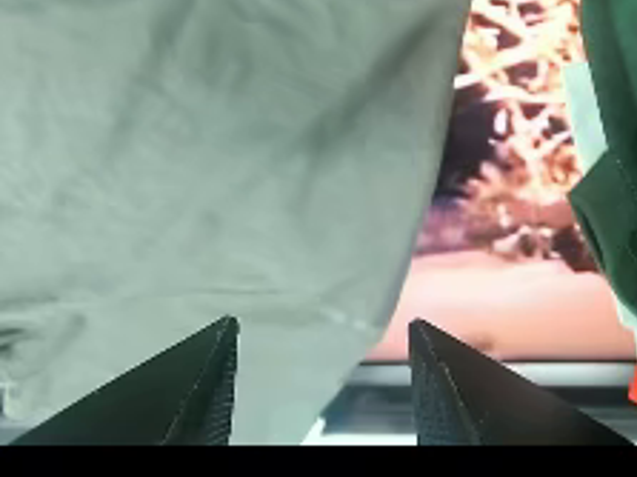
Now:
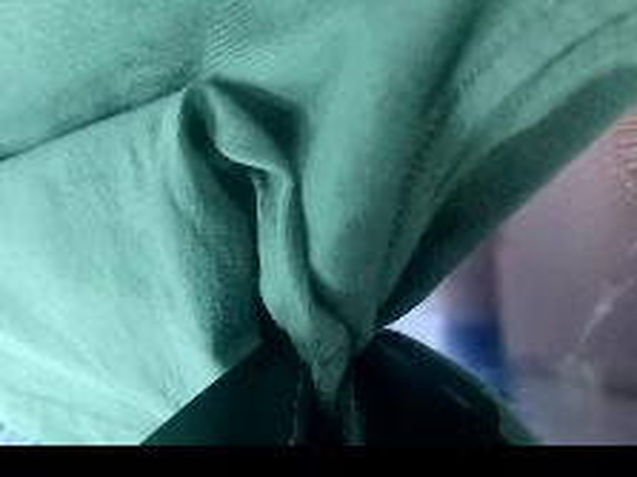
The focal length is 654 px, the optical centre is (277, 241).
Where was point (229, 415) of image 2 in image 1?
on the gripper
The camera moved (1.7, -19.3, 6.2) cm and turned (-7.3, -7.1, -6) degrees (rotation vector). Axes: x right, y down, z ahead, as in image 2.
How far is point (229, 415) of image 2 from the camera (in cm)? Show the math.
Same point in image 1: it moves with the camera, so can't triangulate
Depth by eye ≈ 10.6 cm
